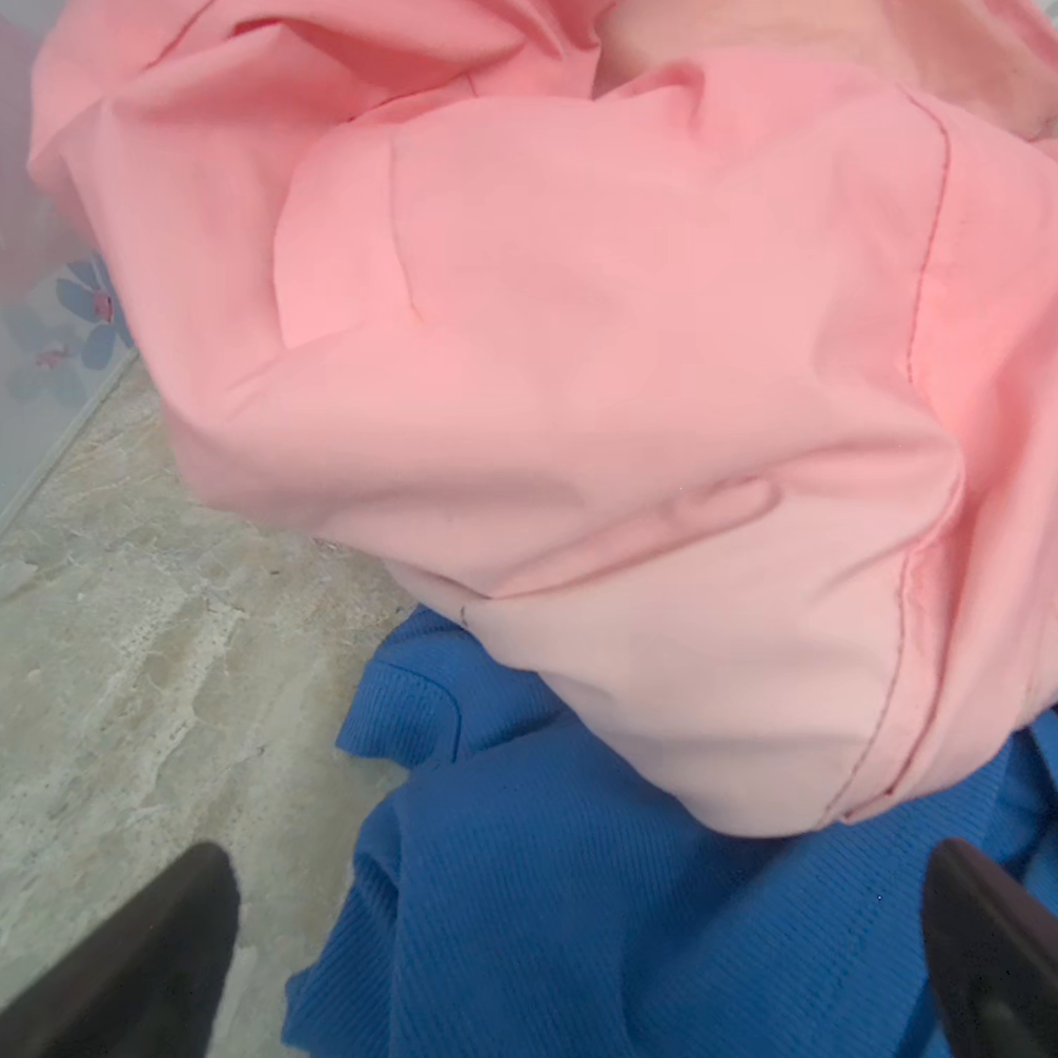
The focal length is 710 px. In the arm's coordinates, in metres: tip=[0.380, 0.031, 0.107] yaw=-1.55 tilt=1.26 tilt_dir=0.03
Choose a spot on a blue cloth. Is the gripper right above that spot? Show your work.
Blue cloth: pixel (564, 940)
Where the gripper would land: (585, 992)
Offset right in the image ≈ -0.005 m
Offset up in the image ≈ 0.008 m
Image right, in the arm's axes = (cos(yaw), sin(yaw)) = (cos(-1.55), sin(-1.55)) = (0.021, -1.000)
Image up, in the arm's axes = (-sin(yaw), cos(yaw)) = (1.000, 0.021)
Move = offset right × image right + offset up × image up = -0.005 × (0.021, -1.000) + 0.008 × (1.000, 0.021) = (0.008, 0.005) m
Target = tip + move = (0.380, 0.031) + (0.008, 0.005) = (0.388, 0.036) m
Length of the move = √(0.008² + 0.005²) = 0.009 m
Lined up (within 0.02 m)? 0.009 < 0.02, so yes
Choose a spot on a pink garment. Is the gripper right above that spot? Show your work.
Pink garment: pixel (690, 358)
Where the gripper would land: (585, 992)
Offset right in the image ≈ 0.024 m
Offset up in the image ≈ 0.082 m
Image right, in the arm's axes = (cos(yaw), sin(yaw)) = (cos(-1.55), sin(-1.55)) = (0.021, -1.000)
Image up, in the arm's axes = (-sin(yaw), cos(yaw)) = (1.000, 0.021)
Move = offset right × image right + offset up × image up = 0.024 × (0.021, -1.000) + 0.082 × (1.000, 0.021) = (0.083, -0.022) m
Target = tip + move = (0.380, 0.031) + (0.083, -0.022) = (0.463, 0.009) m
Length of the move = √(0.083² + (-0.022)²) = 0.086 m
Lined up (within 0.02 m)? 0.086 ≥ 0.02, so no
